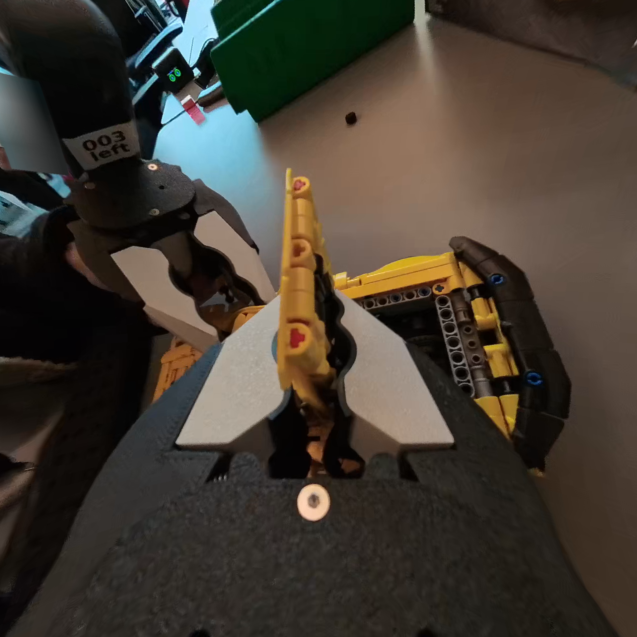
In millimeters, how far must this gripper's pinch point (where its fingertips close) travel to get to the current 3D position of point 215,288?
122

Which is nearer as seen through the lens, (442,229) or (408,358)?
(408,358)

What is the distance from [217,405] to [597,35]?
1.258 ft

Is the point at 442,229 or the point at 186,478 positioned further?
the point at 442,229

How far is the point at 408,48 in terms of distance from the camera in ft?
1.156

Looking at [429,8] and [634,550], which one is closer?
[634,550]

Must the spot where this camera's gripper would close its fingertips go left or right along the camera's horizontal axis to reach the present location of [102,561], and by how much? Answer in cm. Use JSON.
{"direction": "left", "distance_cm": 3.4}

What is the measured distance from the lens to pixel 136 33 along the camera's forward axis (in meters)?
2.544

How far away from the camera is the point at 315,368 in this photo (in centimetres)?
8.1

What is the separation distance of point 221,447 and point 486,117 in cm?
34.4

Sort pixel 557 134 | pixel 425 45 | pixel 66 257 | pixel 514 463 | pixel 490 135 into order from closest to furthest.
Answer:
pixel 514 463 → pixel 557 134 → pixel 490 135 → pixel 66 257 → pixel 425 45

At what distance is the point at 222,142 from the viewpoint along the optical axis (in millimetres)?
463

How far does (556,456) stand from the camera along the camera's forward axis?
0.142 m

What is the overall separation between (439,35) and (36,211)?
4182mm

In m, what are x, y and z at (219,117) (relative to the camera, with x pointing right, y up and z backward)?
(-0.191, 0.386, -0.514)

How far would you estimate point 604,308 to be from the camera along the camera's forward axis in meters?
0.160

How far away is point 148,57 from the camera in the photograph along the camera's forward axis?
103.7 centimetres

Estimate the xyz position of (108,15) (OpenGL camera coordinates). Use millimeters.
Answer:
(-1887, 2732, -2407)

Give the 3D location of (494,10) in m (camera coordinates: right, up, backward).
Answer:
(0.183, 0.319, -0.277)

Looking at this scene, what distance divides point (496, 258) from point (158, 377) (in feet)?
1.038

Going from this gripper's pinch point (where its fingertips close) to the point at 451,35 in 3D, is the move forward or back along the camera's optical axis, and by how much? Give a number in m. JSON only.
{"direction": "forward", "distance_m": 0.174}

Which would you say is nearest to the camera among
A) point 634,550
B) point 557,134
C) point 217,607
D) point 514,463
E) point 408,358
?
point 217,607

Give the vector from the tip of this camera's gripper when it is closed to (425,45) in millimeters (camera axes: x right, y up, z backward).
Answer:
(137, 332, -188)

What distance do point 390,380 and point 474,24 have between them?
44.9cm

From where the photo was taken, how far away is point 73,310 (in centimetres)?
31.4

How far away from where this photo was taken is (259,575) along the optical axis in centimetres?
4.1

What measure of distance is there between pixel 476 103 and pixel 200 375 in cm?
35.5
